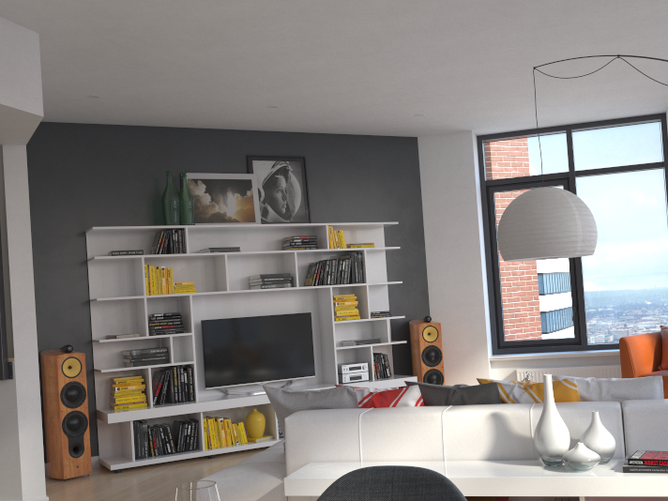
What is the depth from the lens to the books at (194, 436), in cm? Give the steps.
Opposite edges: (194, 419), (194, 450)
Real size across the view ≈ 27.7 cm
Apparent size = 450 - 419 = 31 px
Focal length ≈ 830 px
Depth = focal length · real size / apparent size = 830 · 27.7 / 31 = 741.6 cm
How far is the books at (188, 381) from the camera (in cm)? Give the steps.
Opposite edges: (186, 365), (188, 401)
Real size across the view ≈ 32.7 cm
Apparent size = √((188 - 186)² + (401 - 365)²) = 36 px
Depth = focal length · real size / apparent size = 830 · 32.7 / 36 = 753.9 cm
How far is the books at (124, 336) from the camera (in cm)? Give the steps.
Opposite edges: (105, 337), (139, 335)
Real size across the view ≈ 29.8 cm
Apparent size = √((139 - 105)² + (337 - 335)²) = 34 px
Depth = focal length · real size / apparent size = 830 · 29.8 / 34 = 727.5 cm
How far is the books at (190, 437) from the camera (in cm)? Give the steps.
Opposite edges: (192, 420), (189, 451)
Real size across the view ≈ 27.3 cm
Apparent size = √((192 - 189)² + (451 - 420)²) = 31 px
Depth = focal length · real size / apparent size = 830 · 27.3 / 31 = 730.9 cm
